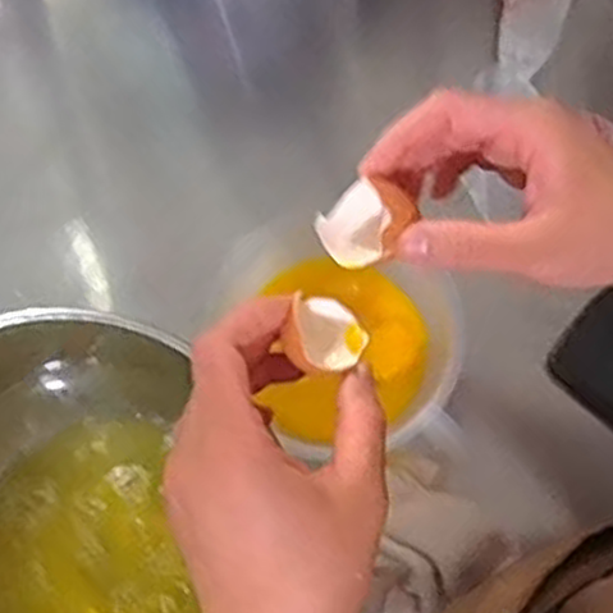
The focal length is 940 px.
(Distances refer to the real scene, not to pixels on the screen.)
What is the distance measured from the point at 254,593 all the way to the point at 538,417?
0.51 metres

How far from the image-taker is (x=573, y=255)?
1.289ft

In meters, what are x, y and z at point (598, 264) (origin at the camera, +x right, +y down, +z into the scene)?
(0.124, -0.018, 0.396)

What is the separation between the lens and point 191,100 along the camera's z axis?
722 millimetres

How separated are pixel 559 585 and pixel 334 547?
0.19 m

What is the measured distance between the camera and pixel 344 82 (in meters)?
0.95

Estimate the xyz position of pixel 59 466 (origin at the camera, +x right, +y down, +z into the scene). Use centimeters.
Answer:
(-15.8, 10.3, 60.2)

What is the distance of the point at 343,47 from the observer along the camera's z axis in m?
0.94

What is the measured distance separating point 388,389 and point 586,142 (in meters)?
0.27

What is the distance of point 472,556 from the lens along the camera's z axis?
23.76 inches

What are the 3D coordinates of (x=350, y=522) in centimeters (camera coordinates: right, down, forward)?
(1.6, 8.2, 35.1)

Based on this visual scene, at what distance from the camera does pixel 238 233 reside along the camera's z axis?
0.68m

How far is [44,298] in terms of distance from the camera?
664 mm

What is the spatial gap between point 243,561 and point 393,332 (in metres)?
0.31

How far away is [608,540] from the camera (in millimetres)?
495

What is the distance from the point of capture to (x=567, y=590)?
470 mm
